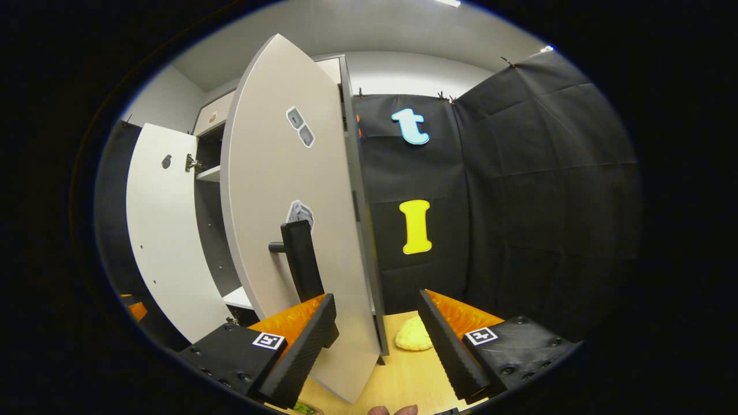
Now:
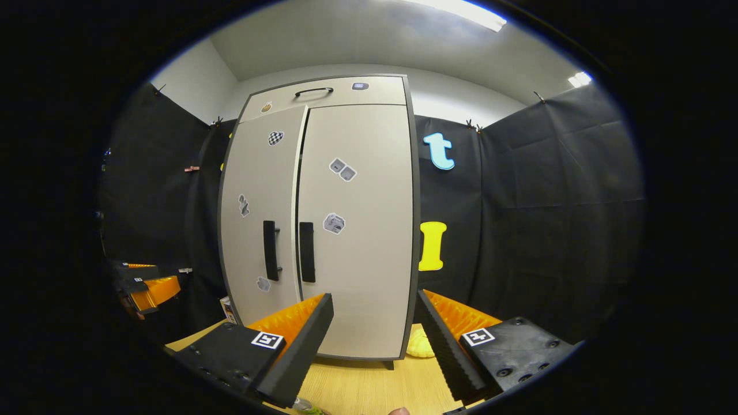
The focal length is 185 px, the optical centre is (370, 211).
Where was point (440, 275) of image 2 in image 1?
[429, 256]
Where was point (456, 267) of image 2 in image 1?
[446, 247]
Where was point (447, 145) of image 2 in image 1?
[419, 119]
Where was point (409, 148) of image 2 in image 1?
[341, 125]
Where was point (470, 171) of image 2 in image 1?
[448, 143]
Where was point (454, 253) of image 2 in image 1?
[442, 231]
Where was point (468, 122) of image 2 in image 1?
[440, 94]
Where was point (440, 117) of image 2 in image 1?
[409, 93]
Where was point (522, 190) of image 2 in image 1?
[506, 157]
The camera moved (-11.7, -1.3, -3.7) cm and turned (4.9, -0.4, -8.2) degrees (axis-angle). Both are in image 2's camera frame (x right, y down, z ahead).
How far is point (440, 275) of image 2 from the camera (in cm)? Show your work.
Match in image 1: (429, 256)
Lens distortion: too large to triangulate
Depth by eye ≈ 101.0 cm
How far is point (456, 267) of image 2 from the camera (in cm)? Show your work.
Match in image 1: (446, 247)
Lens distortion: too large to triangulate
Depth by eye ≈ 102.8 cm
